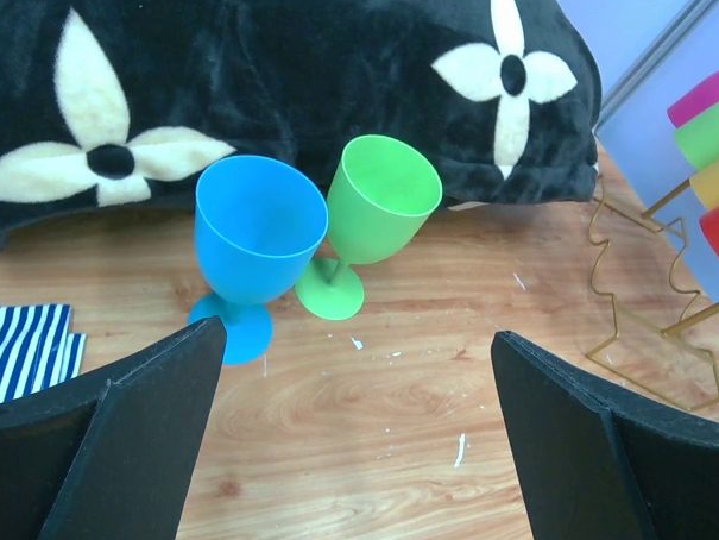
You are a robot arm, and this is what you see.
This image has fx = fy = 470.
What's the z-distance of point (232,287) from the camera?
11.9 in
Could you estimate how far point (384,256) is from the camera?
15.1 in
8 in: is point (175,167) farther than that from the camera? Reply YES or NO.
YES
